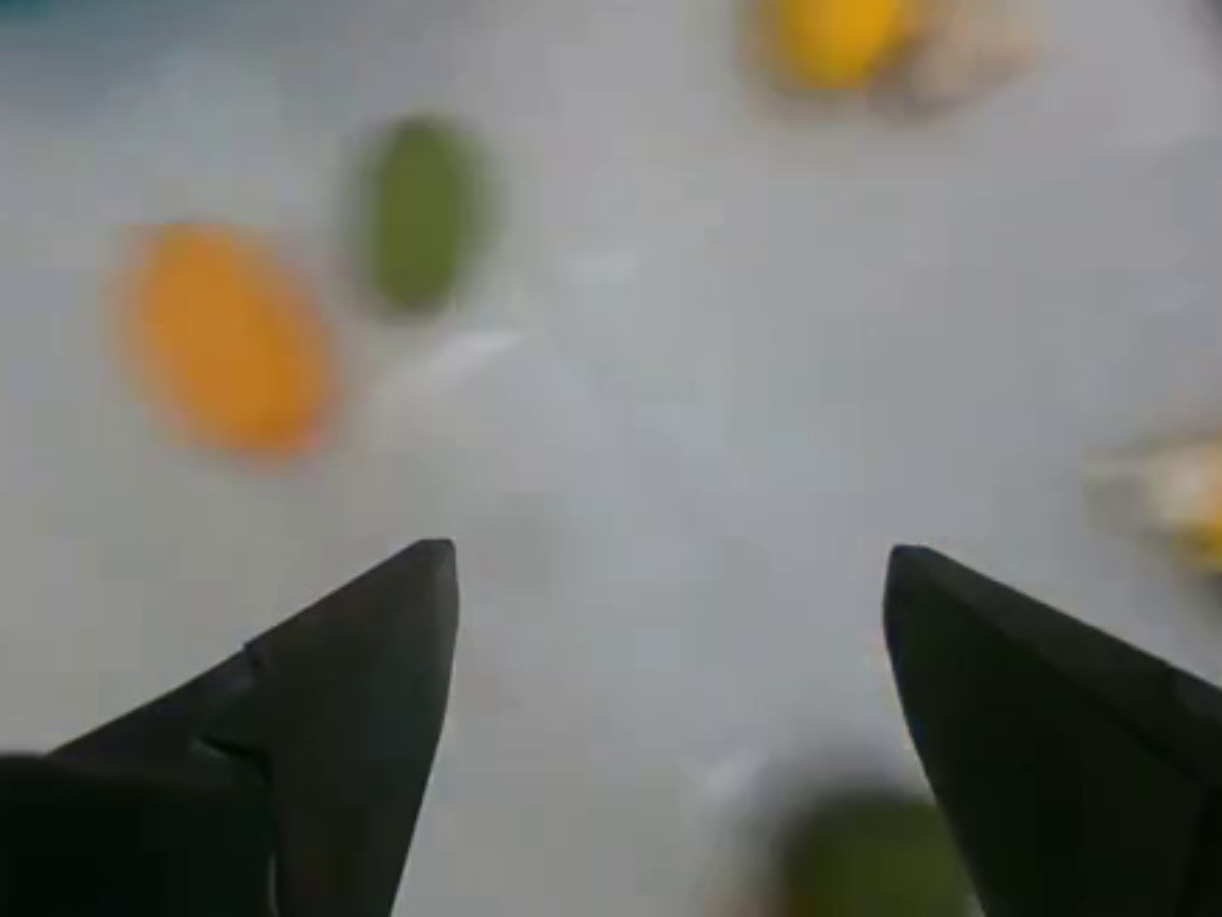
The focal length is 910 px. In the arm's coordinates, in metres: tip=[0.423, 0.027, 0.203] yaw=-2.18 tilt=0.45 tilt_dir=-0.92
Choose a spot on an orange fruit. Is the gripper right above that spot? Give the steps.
Orange fruit: at (230, 339)
Spot straight below the gripper: (538, 512)
Offset right in the picture ≈ -0.090 m
Offset up in the picture ≈ 0.049 m
Picture right, in the arm's axes = (cos(yaw), sin(yaw)) = (cos(-2.18), sin(-2.18)) = (-0.572, -0.820)
Picture up, in the arm's axes = (-sin(yaw), cos(yaw)) = (0.820, -0.572)
Move = offset right * picture right + offset up * picture up = -0.090 * (-0.572, -0.820) + 0.049 * (0.820, -0.572) = (0.092, 0.046) m
Goal = tip + move = (0.423, 0.027) + (0.092, 0.046) = (0.515, 0.073) m
Length of the move = sqrt(0.092^2 + 0.046^2) = 0.103 m
Lined up (within 0.02 m)? 0.103 >= 0.02, so no
